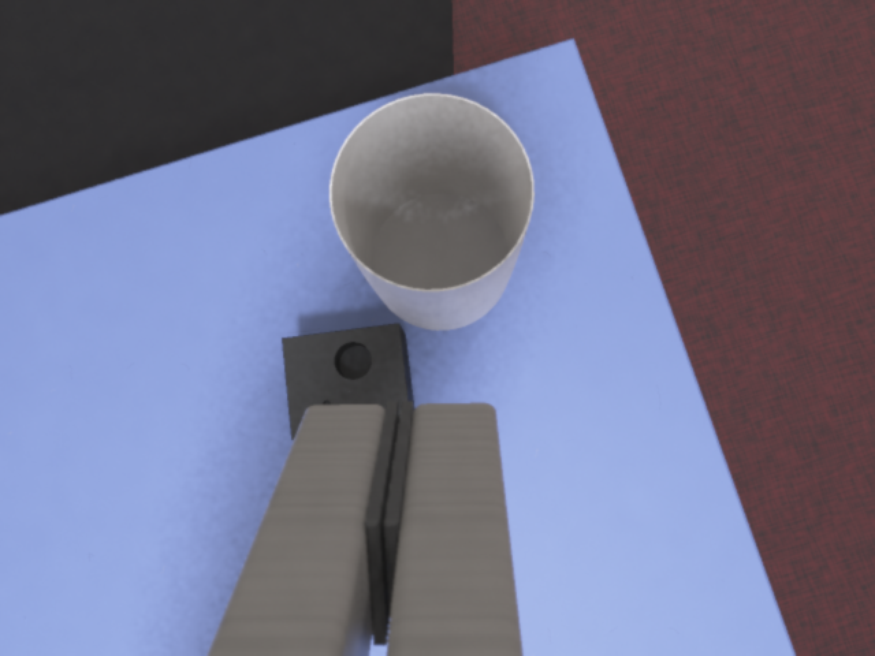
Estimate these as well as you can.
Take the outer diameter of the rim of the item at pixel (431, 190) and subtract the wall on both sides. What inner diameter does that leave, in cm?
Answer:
9.2
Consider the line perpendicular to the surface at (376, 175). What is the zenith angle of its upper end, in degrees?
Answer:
89
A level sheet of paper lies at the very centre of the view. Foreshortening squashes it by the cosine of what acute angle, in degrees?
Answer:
8
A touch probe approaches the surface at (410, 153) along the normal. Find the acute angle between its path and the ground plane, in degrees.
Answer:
1
